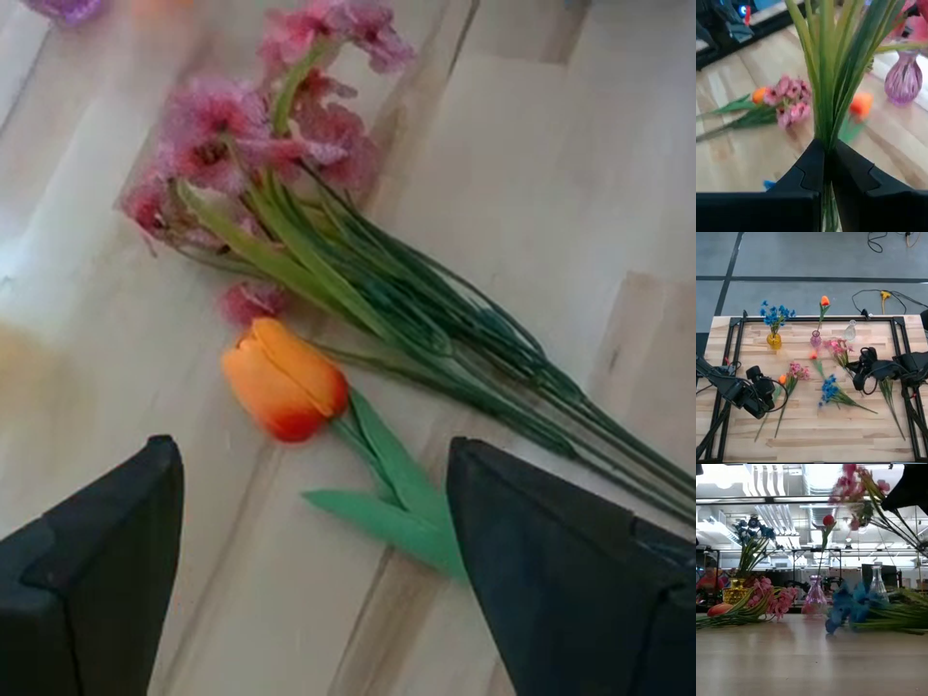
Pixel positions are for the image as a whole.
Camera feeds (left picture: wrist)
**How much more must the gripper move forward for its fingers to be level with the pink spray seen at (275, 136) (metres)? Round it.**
About 0.12 m.

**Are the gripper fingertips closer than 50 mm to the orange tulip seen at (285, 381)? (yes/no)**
No.

